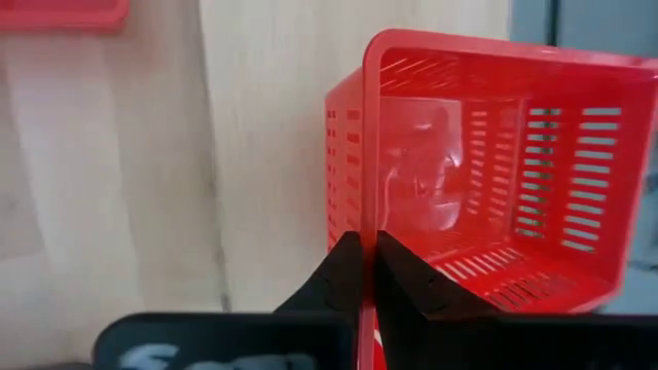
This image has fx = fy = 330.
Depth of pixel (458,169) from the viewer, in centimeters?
Approximately 21.0 cm
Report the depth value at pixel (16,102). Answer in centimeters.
Approximately 17.6 cm
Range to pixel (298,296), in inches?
Approximately 2.5 in
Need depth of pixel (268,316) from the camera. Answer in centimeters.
Approximately 3.5 cm
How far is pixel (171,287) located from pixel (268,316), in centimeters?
Approximately 21.0 cm
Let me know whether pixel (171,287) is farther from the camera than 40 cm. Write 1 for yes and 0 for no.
0
